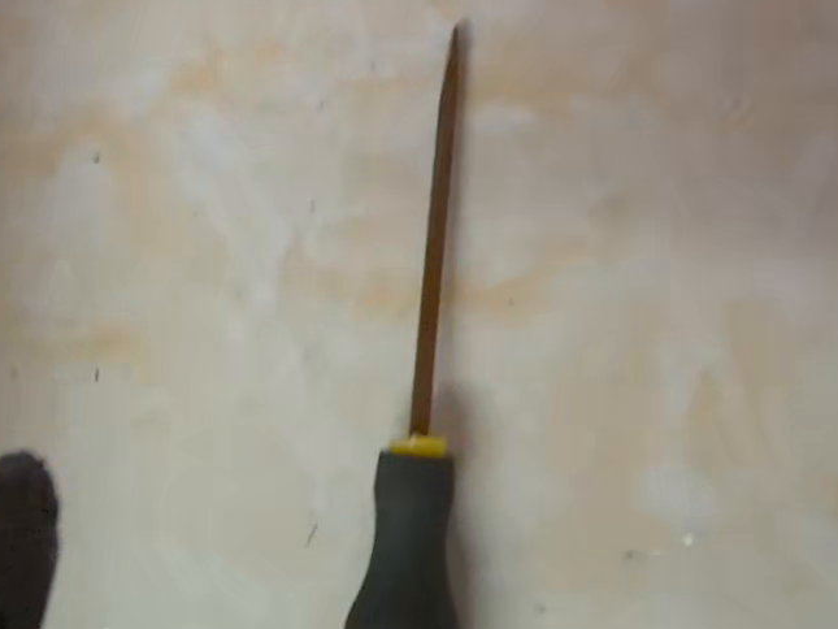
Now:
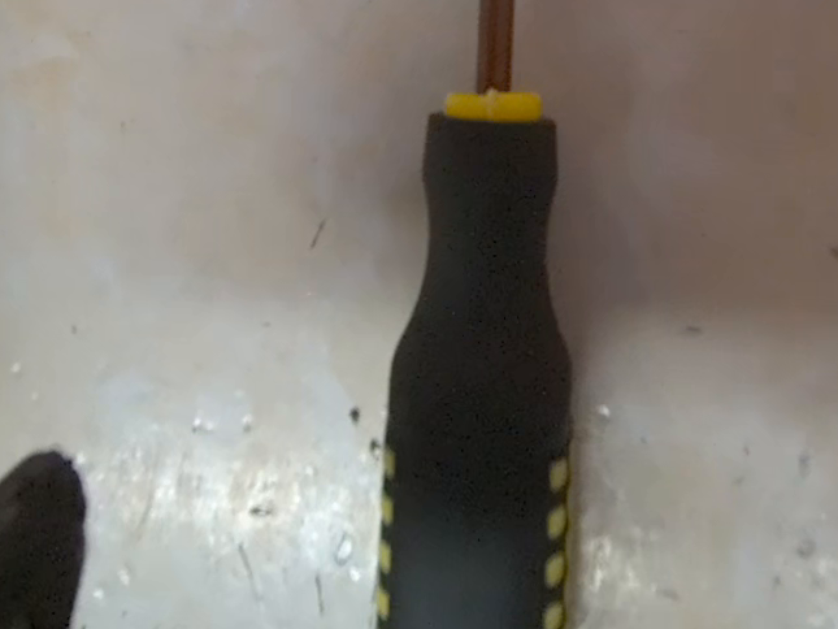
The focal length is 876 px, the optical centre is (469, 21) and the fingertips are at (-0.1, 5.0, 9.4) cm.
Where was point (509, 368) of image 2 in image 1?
[413, 572]
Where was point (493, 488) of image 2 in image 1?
out of view
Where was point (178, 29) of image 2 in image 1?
[239, 392]
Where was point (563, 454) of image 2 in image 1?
out of view
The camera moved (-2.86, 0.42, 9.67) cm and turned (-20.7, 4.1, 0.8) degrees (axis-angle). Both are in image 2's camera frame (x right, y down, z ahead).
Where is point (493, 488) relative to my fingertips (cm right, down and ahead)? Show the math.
Same point in image 1: out of view, so can't triangulate
Depth ≈ 10.1 cm
Right of the camera ≈ 0.3 cm
Down from the camera ≈ 5.1 cm
From the fingertips = (right, down, depth) - fingertips = (0.3, 5.1, 10.1) - (-0.1, 5.0, 9.4) = (0.4, 0.1, 0.7) cm
If I closed now, would that point be between the fingertips? maybe
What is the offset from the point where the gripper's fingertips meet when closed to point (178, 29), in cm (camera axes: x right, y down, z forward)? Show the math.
Same point in image 1: (239, 392)
Lens distortion: small, but non-square pixels can throw off triangulation
Depth ≈ 13.4 cm
Right of the camera = (x - centre x) * depth / focal length = (178 - 469) * 13.4 / 876 = -4.5 cm
Down from the camera = (y - centre y) * depth / focal length = (29 - 21) * 13.4 / 876 = 0.1 cm
From the fingertips = (right, down, depth) - fingertips = (-4.5, 0.1, 13.4) - (-0.1, 5.0, 9.4) = (-4.4, -4.9, 4.0) cm
If I closed now, would that point be between the fingertips? no
